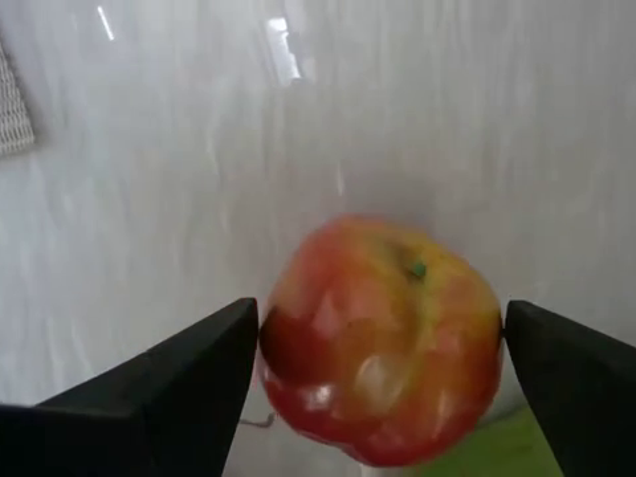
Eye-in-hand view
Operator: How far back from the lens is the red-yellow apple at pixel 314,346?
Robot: approximately 9.4 cm
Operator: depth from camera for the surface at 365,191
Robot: approximately 14.5 cm
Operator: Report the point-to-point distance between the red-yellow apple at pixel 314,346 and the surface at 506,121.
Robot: approximately 10.5 cm
